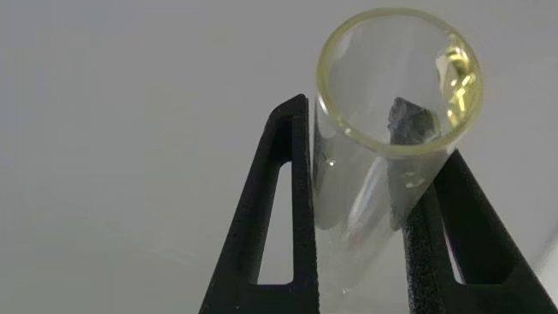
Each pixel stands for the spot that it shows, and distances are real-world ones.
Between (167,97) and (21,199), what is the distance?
190 mm

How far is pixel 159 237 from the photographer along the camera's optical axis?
1.806 ft

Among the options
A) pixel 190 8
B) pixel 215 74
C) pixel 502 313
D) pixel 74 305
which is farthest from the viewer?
pixel 74 305

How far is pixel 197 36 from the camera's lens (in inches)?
16.53

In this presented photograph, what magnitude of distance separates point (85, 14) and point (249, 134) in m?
0.159

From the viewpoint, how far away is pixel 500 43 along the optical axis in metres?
0.397

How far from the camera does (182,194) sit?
516 millimetres

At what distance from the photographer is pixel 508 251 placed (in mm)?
84

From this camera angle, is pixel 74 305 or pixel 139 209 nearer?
pixel 139 209

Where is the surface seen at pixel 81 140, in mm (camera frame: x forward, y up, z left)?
(487, 15, 171)

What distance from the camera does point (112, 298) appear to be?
608 millimetres

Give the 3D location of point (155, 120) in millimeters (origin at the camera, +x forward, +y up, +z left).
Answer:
(468, 31, 103)

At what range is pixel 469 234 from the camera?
3.64 inches

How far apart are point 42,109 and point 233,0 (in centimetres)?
19.4

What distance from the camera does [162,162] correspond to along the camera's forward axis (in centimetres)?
49.4

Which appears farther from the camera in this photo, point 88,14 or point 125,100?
point 125,100

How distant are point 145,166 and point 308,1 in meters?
0.212
